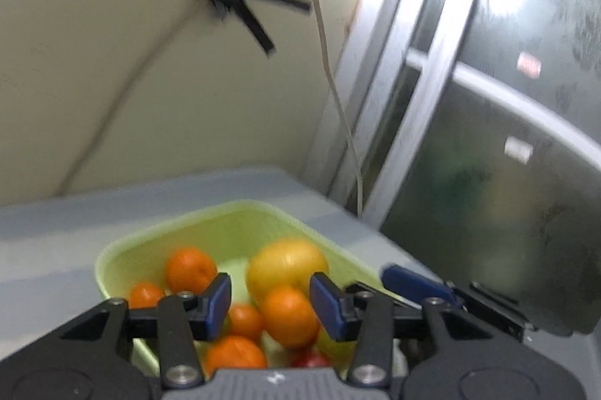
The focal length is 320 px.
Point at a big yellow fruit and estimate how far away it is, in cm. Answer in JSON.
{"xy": [289, 262], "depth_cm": 21.5}
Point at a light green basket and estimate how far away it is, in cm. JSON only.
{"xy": [230, 232], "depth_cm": 28.5}
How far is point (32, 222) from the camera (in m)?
0.255
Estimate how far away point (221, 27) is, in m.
0.350
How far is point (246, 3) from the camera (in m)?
0.347
